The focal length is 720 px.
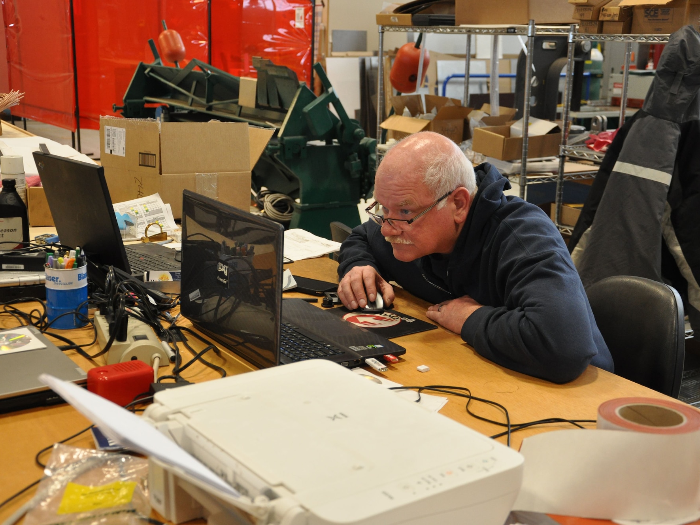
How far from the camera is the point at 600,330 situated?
170 cm

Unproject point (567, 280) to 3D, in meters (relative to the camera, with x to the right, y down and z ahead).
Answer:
(0.44, 0.04, 1.45)

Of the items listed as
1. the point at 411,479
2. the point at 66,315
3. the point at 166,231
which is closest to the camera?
the point at 411,479

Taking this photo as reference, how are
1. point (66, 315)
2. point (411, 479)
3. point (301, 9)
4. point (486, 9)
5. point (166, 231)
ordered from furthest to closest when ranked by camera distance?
point (301, 9), point (486, 9), point (166, 231), point (66, 315), point (411, 479)

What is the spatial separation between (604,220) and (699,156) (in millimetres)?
365

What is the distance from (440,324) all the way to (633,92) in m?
4.77

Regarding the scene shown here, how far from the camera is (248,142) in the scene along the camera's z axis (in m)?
2.63

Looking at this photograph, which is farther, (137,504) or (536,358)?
(536,358)

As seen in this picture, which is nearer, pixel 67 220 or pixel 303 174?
pixel 67 220

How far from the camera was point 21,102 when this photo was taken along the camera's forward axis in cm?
629

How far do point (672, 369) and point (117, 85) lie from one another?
506 cm

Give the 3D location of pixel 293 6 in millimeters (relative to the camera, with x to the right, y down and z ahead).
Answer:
(-519, -2358, 6618)

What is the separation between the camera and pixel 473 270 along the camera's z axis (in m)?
1.71

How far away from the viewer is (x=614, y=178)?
248cm

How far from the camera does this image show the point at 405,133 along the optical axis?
3.82 metres

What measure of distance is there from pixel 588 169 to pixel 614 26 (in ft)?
2.54

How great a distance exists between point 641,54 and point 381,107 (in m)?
3.22

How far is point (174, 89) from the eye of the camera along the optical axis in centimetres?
460

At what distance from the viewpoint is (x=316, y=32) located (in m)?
7.23

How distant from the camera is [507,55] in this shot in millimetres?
8275

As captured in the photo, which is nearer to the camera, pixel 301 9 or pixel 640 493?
pixel 640 493

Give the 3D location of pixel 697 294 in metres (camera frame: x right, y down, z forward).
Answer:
(1.22, 0.11, 2.50)

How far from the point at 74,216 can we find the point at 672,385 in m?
1.43
